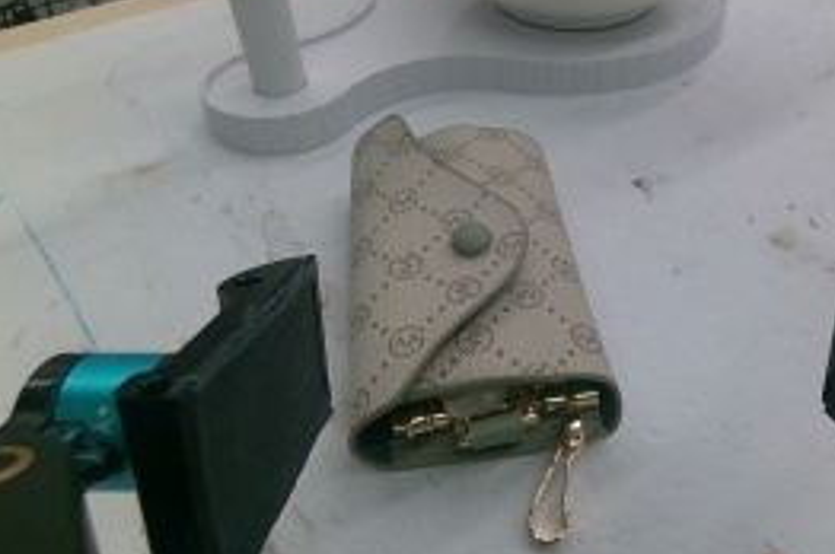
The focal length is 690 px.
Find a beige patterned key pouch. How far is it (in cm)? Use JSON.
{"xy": [479, 364], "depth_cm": 15.5}
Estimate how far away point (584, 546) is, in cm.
15.2
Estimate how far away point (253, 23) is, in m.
0.241
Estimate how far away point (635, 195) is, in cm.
23.8
